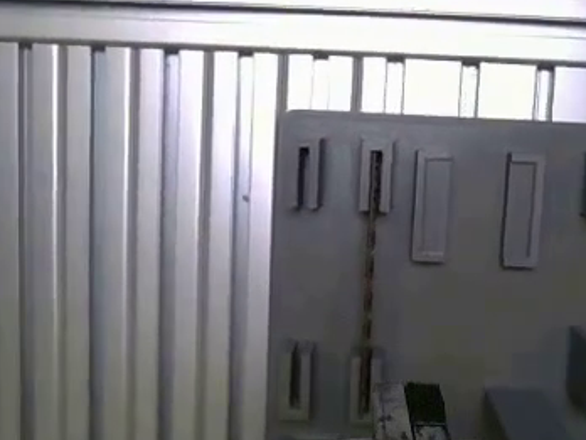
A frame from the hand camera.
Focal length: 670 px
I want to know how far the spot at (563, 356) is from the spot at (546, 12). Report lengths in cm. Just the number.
18.1
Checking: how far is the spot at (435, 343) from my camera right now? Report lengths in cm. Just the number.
35.1
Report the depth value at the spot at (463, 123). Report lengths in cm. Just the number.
33.7
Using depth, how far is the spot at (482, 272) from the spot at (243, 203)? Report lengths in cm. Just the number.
13.3
